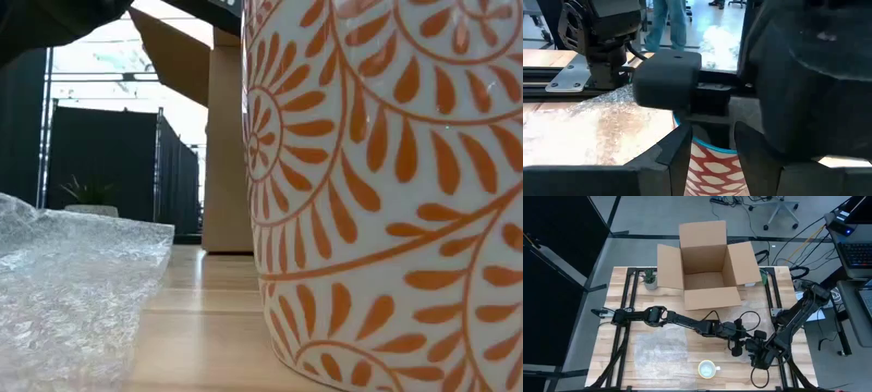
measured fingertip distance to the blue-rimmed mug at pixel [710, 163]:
0.025m
